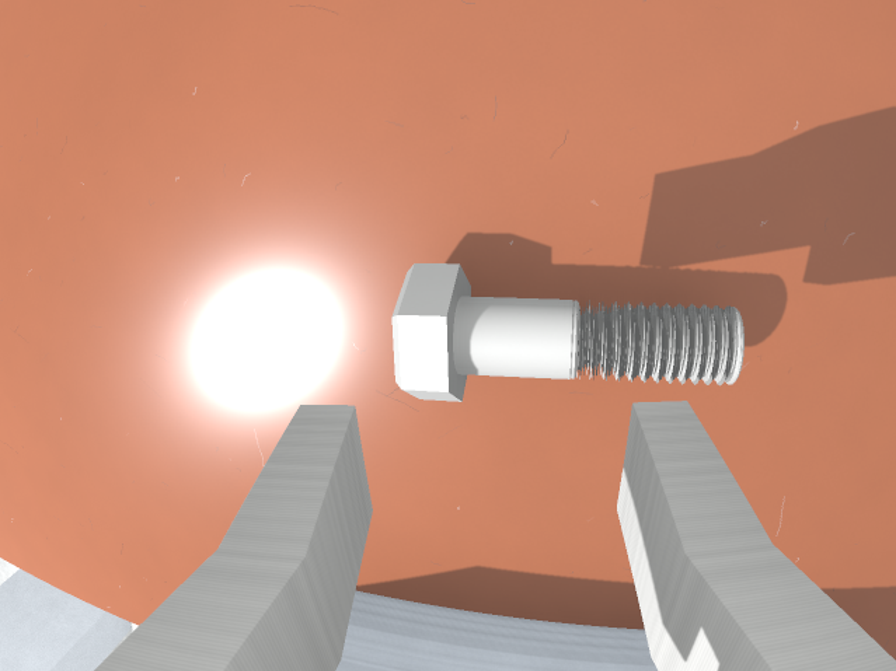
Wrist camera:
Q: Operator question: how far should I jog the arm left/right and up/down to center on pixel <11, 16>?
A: The offset is 18.8 cm to the left and 10.0 cm up.
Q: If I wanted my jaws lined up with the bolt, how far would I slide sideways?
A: About 1.3 cm to the right.
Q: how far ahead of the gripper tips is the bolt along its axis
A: Around 5.0 cm to go.
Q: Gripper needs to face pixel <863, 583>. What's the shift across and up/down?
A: Shift it 13.3 cm to the right and 9.9 cm down.
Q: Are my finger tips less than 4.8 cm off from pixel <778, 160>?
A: No.
